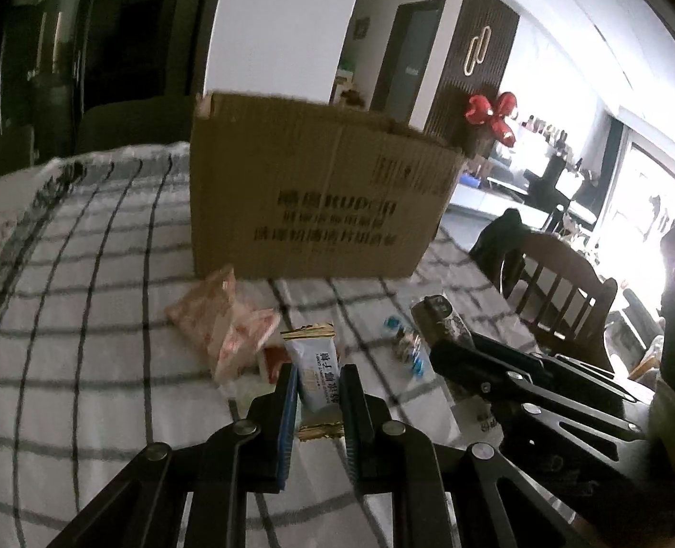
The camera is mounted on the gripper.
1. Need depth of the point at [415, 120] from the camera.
That's 92.7 inches.
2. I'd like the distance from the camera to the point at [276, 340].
8.7 inches from the camera.
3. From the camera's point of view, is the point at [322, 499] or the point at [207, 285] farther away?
The point at [207, 285] is farther.
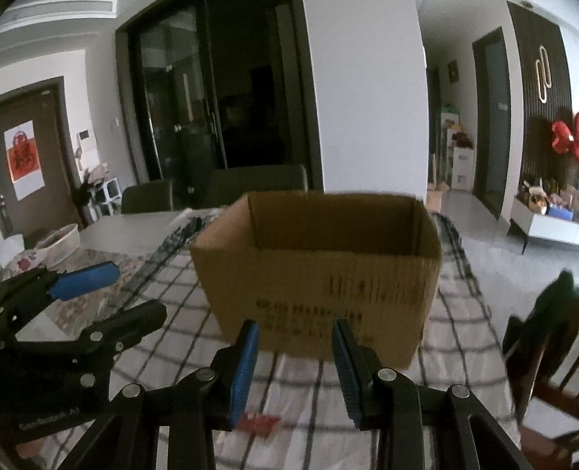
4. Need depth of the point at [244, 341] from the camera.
That's 3.8 inches.
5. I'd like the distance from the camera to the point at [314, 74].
45.6 inches from the camera.
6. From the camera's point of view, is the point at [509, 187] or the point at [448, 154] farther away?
The point at [448, 154] is farther.
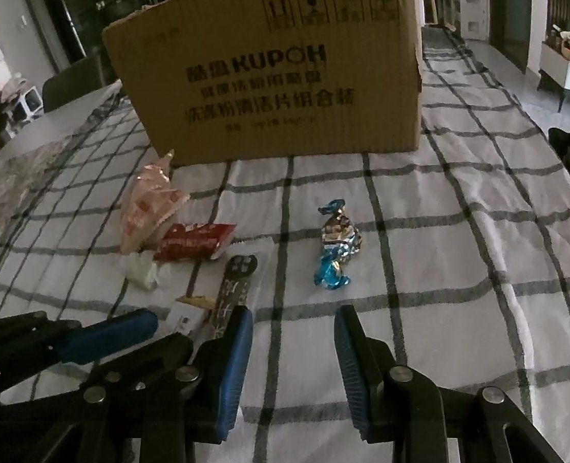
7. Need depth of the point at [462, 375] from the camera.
That's 4.6 inches.
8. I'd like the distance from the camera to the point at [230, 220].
8.7 inches from the camera.
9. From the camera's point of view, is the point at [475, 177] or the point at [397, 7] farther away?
The point at [475, 177] is farther.
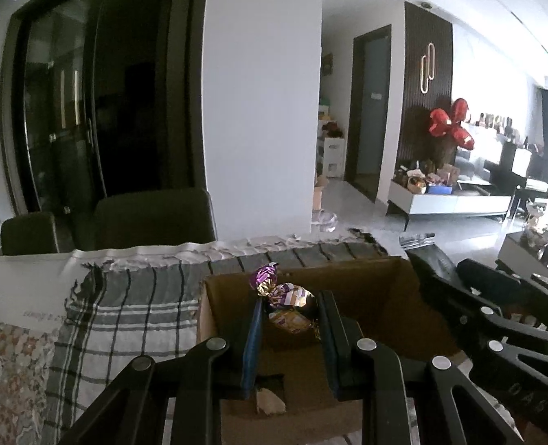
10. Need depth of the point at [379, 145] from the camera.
That's 102.1 inches.
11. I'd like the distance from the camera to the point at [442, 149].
81.2 inches from the camera.
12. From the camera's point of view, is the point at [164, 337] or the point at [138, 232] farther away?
The point at [138, 232] is farther.
